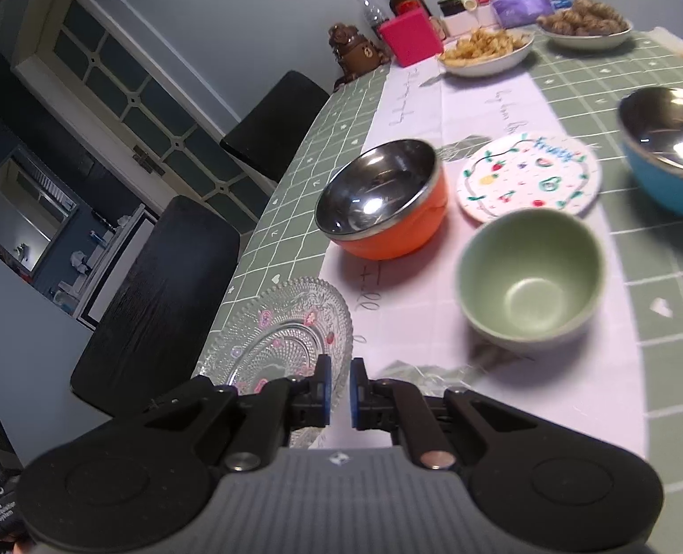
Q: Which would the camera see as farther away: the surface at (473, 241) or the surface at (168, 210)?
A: surface at (168, 210)
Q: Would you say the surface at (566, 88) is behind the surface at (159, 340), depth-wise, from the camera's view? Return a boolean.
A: false
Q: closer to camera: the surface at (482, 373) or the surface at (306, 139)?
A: surface at (482, 373)
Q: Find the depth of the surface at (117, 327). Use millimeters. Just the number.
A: 455
